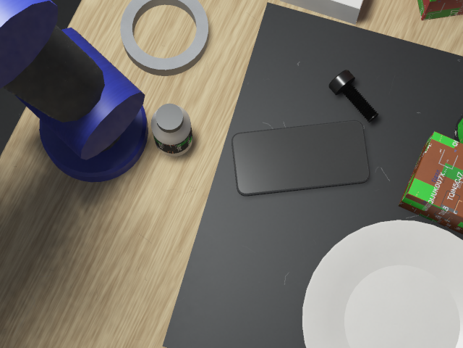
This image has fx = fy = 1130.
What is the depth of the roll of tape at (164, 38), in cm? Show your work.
Actual size ≈ 10.1 cm
Edges: (121, 38), (207, 38)
Size in pixels = 207 − 121 = 86 px
Distance = focal length × actual size ÷ size in pixels = 1130 × 10.1 ÷ 86 = 132.7 cm
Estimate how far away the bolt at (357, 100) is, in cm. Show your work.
Actual size ≈ 6.6 cm
Edges: (336, 76), (373, 118)
Size in pixels = √((373 − 336)² + (118 − 76)²) = 56 px
Distance = focal length × actual size ÷ size in pixels = 1130 × 6.6 ÷ 56 = 133.2 cm
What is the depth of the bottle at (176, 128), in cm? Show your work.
Actual size ≈ 4.4 cm
Edges: (153, 133), (191, 126)
Size in pixels = √((191 − 153)² + (133 − 126)²) = 39 px
Distance = focal length × actual size ÷ size in pixels = 1130 × 4.4 ÷ 39 = 127.5 cm
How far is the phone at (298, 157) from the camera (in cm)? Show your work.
Actual size ≈ 15.5 cm
Edges: (233, 165), (366, 150)
Size in pixels = √((366 − 233)² + (165 − 150)²) = 134 px
Distance = focal length × actual size ÷ size in pixels = 1130 × 15.5 ÷ 134 = 130.7 cm
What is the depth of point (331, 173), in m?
1.31
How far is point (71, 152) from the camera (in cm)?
128.7
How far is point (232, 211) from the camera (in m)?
1.31
